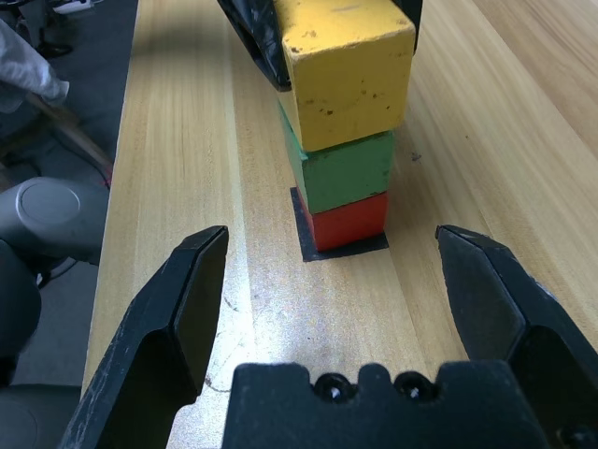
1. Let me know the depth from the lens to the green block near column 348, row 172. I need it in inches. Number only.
6.3
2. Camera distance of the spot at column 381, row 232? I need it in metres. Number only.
0.211
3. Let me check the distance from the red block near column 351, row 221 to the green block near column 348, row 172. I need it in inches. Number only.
1.5
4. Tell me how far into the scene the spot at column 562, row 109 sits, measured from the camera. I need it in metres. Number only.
0.243
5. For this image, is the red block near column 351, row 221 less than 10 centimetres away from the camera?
nope
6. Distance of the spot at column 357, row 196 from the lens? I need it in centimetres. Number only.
17.5
